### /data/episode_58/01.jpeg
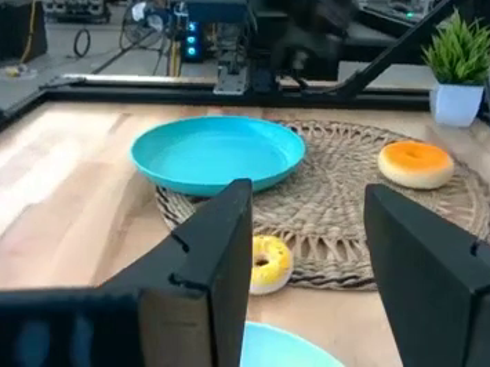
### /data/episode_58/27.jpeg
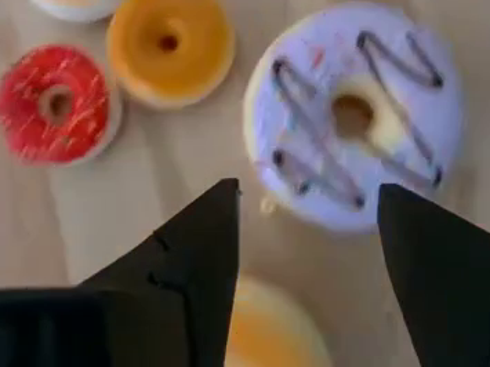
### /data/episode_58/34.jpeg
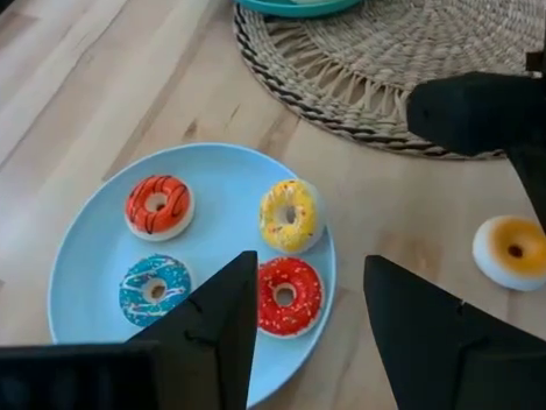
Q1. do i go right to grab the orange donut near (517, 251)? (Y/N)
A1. Y

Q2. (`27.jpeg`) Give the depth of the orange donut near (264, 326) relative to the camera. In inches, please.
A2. 6.9

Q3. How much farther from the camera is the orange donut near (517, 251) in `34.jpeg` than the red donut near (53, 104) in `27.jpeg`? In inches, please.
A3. 2.3

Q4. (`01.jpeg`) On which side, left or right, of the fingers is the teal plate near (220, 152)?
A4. left

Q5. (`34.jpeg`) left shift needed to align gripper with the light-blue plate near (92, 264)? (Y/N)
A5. Y

